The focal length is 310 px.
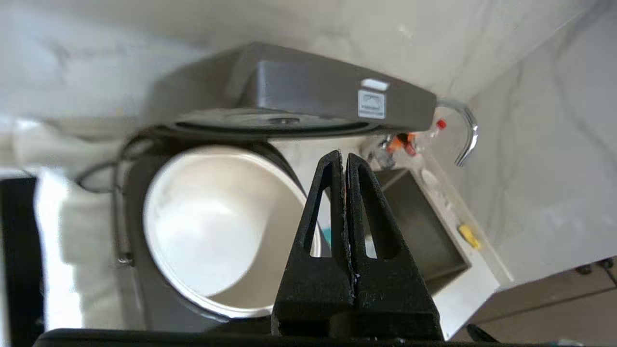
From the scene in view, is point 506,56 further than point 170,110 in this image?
Yes

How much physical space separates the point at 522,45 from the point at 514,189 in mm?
410

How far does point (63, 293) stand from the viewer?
0.405m

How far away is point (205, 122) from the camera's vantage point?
0.403m

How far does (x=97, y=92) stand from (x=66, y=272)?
25.5cm

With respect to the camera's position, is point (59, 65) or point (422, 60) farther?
point (422, 60)

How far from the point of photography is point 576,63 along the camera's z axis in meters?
0.779

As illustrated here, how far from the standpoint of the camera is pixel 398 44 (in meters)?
0.698

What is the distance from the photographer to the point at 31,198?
451 millimetres

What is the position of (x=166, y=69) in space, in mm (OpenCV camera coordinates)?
(-218, -167, 480)

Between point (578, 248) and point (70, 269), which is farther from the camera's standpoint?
point (578, 248)

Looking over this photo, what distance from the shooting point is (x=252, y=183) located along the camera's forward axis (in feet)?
1.767

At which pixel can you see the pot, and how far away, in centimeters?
(212, 227), 54.8 centimeters

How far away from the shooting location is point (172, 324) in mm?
319

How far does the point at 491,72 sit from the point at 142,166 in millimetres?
1017

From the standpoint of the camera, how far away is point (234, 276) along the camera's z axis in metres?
0.522

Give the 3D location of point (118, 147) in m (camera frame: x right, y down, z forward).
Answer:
(-0.318, -0.052, 0.523)

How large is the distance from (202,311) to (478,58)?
0.939 meters
